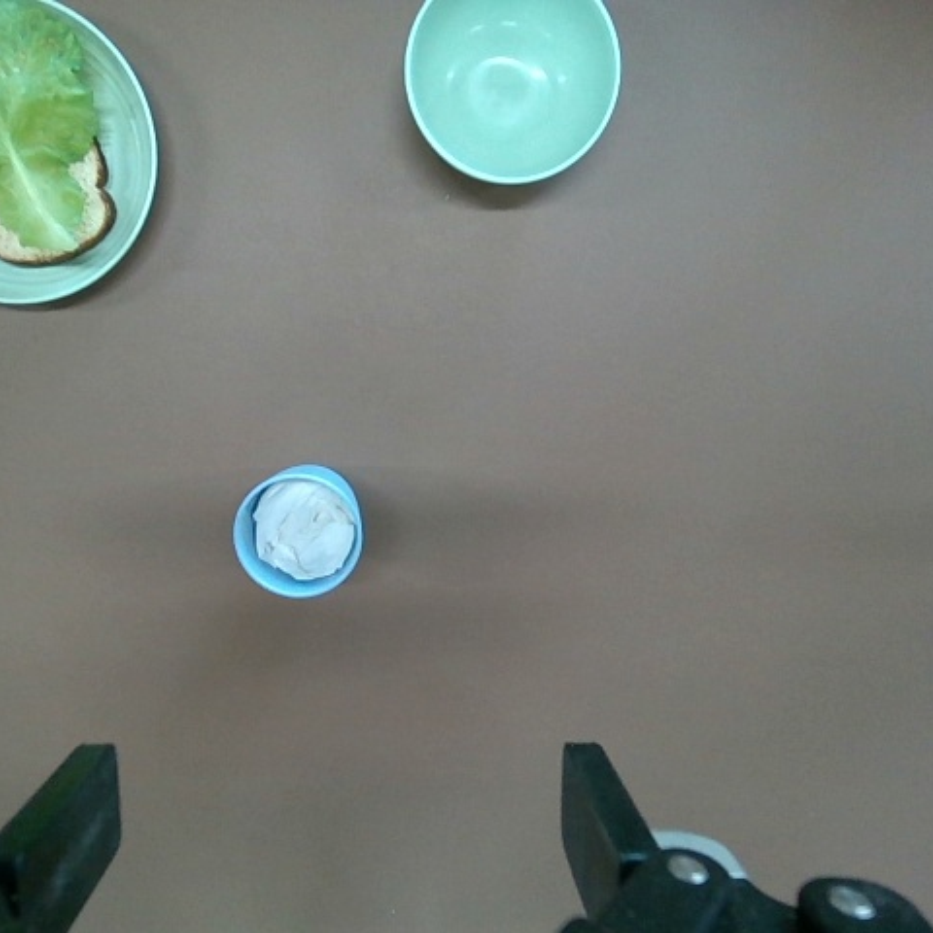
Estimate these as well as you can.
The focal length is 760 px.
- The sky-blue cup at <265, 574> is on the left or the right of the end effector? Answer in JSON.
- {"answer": "left"}
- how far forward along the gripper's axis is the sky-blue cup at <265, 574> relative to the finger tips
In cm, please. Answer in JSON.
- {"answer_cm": 31.7}
